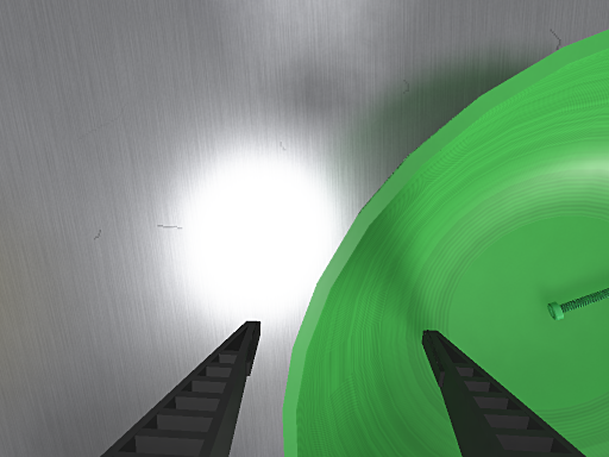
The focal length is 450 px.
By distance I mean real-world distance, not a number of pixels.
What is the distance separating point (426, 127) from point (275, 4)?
0.189 ft

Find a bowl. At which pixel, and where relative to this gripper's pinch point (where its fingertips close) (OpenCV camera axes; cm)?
(470, 275), offset (4.2, -1.9, -0.4)

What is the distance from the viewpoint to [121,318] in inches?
6.26

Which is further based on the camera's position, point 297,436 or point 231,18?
point 231,18

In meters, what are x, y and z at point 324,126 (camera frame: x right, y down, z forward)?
(0.006, -0.031, 0.140)

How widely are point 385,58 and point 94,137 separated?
0.093 metres

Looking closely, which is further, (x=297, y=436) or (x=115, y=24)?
(x=115, y=24)

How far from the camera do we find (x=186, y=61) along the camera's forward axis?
135mm

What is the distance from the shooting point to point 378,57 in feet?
0.441

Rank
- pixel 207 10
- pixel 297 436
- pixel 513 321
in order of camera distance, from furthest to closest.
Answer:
1. pixel 513 321
2. pixel 207 10
3. pixel 297 436

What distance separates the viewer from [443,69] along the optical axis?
135 millimetres

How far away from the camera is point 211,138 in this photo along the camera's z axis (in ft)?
0.464

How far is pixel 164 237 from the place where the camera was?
0.151 m

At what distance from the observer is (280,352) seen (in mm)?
162

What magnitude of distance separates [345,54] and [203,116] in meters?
0.047

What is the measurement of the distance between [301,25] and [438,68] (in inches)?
1.67

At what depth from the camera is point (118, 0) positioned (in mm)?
131

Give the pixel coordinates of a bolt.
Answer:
[576, 304]

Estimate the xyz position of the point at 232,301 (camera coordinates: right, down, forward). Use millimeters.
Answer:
(-25, 25, 157)
